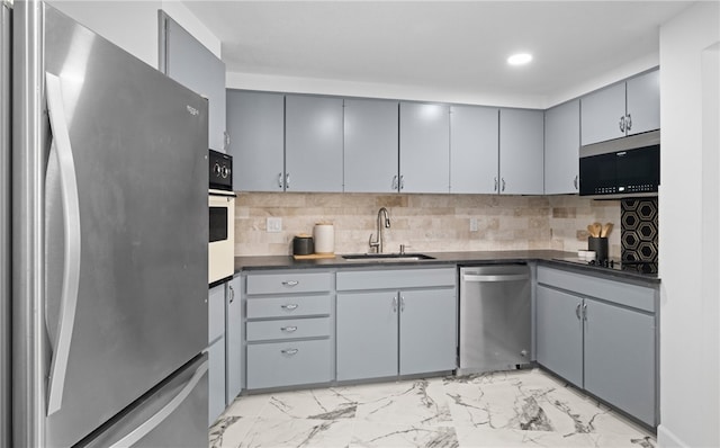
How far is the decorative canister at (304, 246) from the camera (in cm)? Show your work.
Endpoints: (291, 245), (314, 245)
Real span ≈ 18.4 cm
Apparent span = 314 - 291 = 23 px
Focal length ≈ 420 px
Depth = focal length * real span / apparent span = 420 * 18.4 / 23 = 336.0 cm
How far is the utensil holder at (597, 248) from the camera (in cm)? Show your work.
Endpoints: (600, 236), (600, 263)
Real span ≈ 19.5 cm
Apparent span = 263 - 236 = 27 px
Depth = focal length * real span / apparent span = 420 * 19.5 / 27 = 303.3 cm
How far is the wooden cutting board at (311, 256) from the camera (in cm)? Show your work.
Endpoints: (292, 257), (336, 256)
Real span ≈ 35.1 cm
Apparent span = sqrt((336 - 292)^2 + (257 - 256)^2) = 44 px
Depth = focal length * real span / apparent span = 420 * 35.1 / 44 = 335.0 cm
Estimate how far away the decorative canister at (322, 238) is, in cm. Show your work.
Endpoints: (323, 223), (323, 254)
Real span ≈ 26.0 cm
Apparent span = 254 - 223 = 31 px
Depth = focal length * real span / apparent span = 420 * 26.0 / 31 = 352.3 cm
